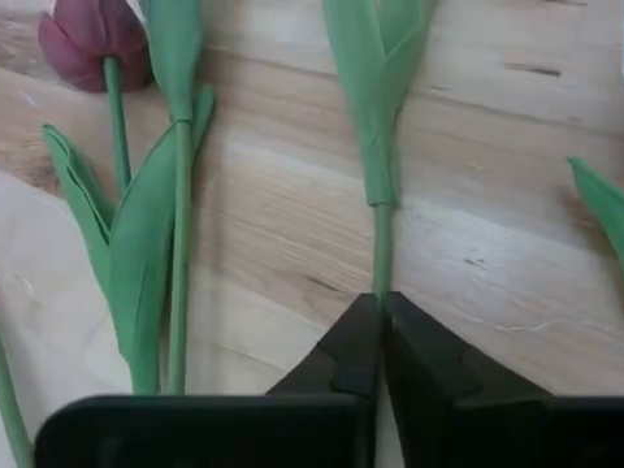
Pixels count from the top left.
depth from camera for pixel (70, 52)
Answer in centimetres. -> 15 centimetres.
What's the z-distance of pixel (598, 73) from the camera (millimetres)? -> Approximately 111 millimetres.
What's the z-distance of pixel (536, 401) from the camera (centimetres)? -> Its depth is about 4 centimetres.
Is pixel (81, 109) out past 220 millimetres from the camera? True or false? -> False.
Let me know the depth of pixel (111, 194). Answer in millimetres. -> It's about 154 millimetres away.
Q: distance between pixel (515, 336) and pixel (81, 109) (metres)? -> They're about 0.18 metres apart.
